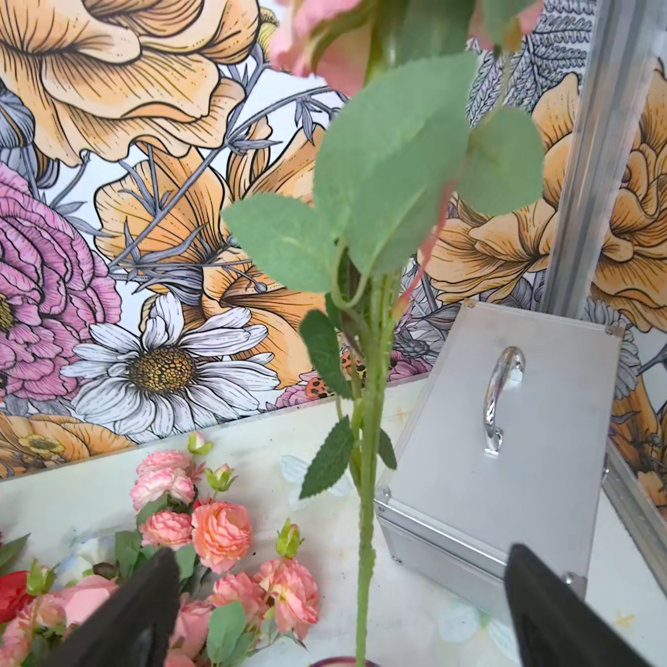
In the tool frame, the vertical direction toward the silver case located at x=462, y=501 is down.
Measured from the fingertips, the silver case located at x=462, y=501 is 23.3 centimetres away.
